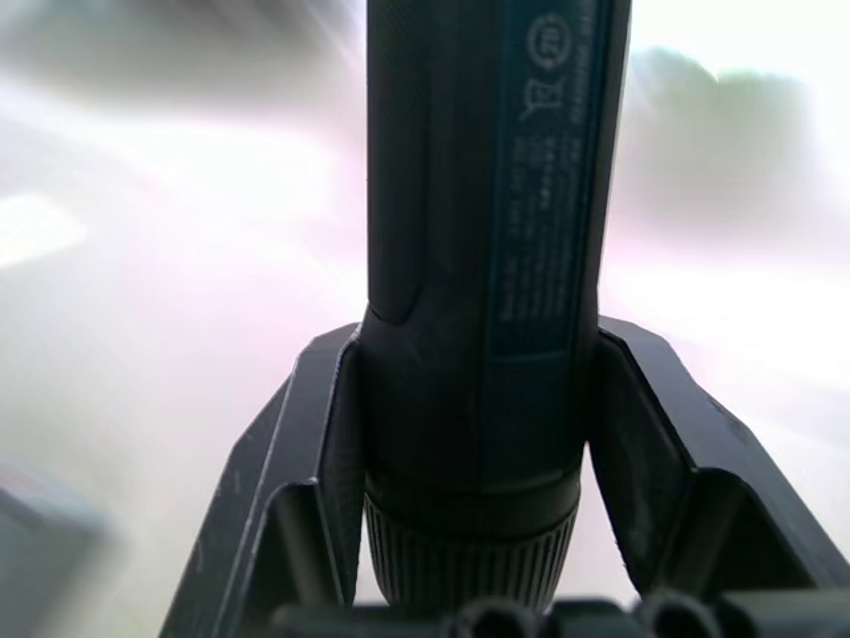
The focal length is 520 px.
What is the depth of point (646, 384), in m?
0.067
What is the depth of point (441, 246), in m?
0.064
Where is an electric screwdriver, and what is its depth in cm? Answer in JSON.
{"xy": [468, 525], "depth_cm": 7.6}
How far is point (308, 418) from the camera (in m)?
0.065
